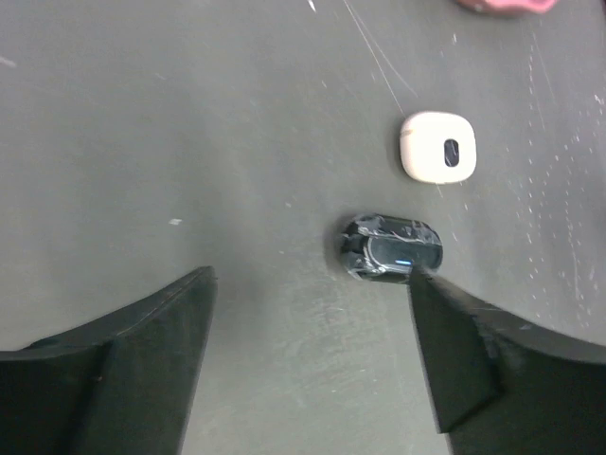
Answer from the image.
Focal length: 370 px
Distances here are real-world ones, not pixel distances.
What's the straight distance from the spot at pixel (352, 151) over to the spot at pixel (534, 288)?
approx 7.1 inches
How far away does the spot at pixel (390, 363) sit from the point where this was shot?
Around 9.2 inches.
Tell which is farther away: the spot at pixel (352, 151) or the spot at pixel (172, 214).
My answer is the spot at pixel (352, 151).
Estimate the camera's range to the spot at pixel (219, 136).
Roughly 8.1 inches from the viewpoint.
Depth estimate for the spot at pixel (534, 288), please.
Close to 11.1 inches.
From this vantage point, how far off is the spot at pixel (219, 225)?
It's roughly 8.0 inches from the lens.
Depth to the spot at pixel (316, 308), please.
Somewhere near 8.6 inches.
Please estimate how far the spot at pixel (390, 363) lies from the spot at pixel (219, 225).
About 5.4 inches, straight-line.
